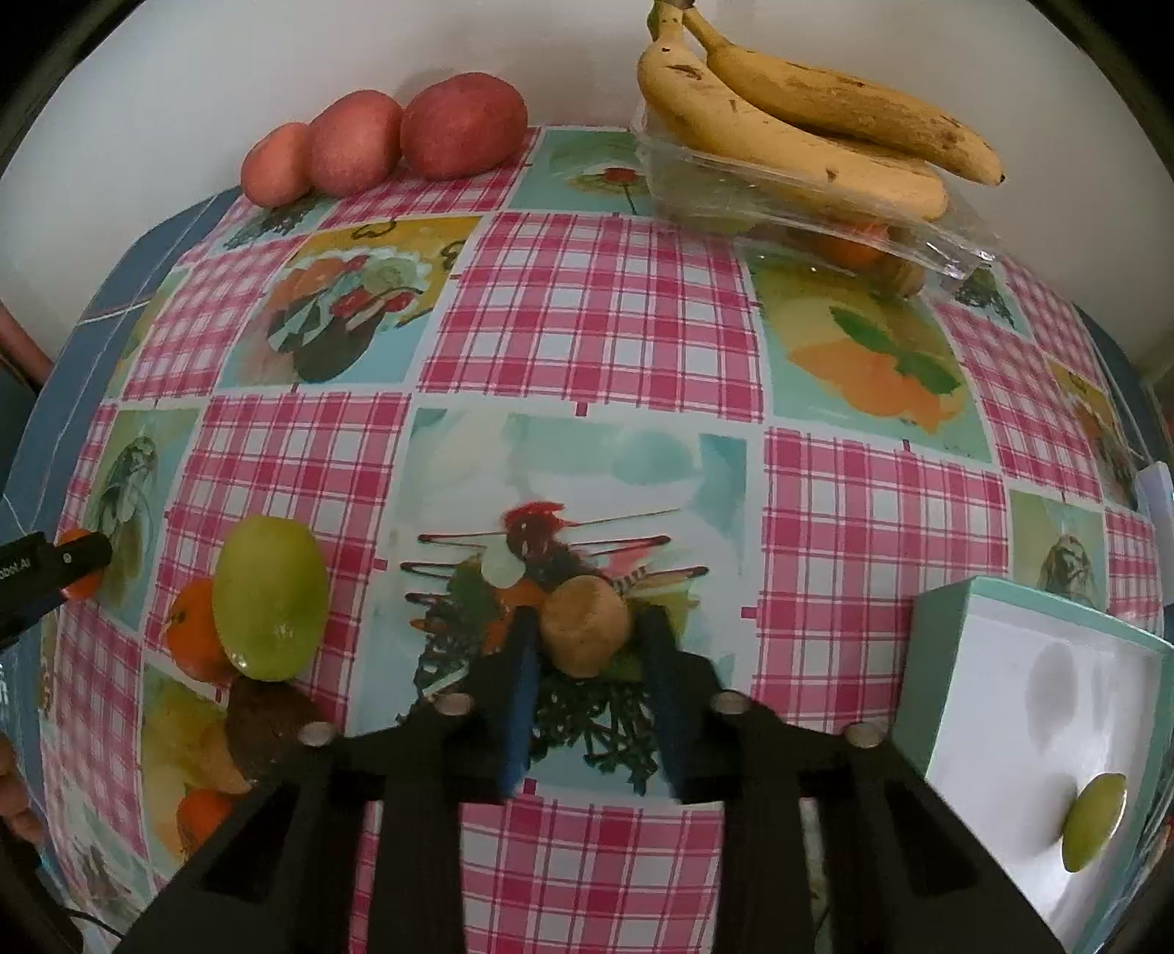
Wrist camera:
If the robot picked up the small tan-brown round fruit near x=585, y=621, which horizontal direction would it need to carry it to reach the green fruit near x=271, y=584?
left
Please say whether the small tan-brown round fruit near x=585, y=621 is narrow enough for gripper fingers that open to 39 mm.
yes
